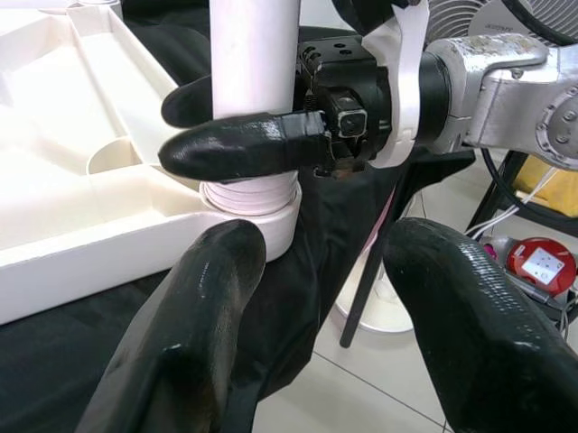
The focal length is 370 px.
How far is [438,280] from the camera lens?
2.91 inches

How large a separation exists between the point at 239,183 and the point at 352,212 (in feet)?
0.35

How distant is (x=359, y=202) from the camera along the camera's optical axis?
257mm

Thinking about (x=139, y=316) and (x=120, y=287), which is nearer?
(x=139, y=316)

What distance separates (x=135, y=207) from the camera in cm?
19.4

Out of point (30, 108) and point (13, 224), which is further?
point (30, 108)

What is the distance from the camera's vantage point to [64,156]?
0.762ft

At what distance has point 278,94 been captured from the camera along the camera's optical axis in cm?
15.5

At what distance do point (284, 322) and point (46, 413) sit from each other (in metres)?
0.10

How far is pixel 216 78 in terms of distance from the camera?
155 mm

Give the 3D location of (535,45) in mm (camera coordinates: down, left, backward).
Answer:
(-83, -116, -176)

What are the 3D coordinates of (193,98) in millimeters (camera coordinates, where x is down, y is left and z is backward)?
(-62, 52, -191)

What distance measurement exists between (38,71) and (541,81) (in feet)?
1.25

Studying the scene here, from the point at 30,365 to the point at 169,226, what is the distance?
0.253ft

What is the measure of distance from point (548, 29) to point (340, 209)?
0.15 m

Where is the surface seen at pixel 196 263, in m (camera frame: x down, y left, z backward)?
(0.009, 0.019, -0.072)

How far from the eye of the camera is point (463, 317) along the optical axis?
64mm

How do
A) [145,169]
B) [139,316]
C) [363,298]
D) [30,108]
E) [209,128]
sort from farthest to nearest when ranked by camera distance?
[363,298] → [30,108] → [145,169] → [209,128] → [139,316]

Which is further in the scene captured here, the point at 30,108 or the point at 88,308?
the point at 30,108

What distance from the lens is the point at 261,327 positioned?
0.594ft

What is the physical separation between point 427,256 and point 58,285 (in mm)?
156

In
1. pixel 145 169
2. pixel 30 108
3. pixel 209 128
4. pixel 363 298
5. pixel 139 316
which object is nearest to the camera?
pixel 139 316

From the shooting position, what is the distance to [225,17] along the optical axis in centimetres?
14.1
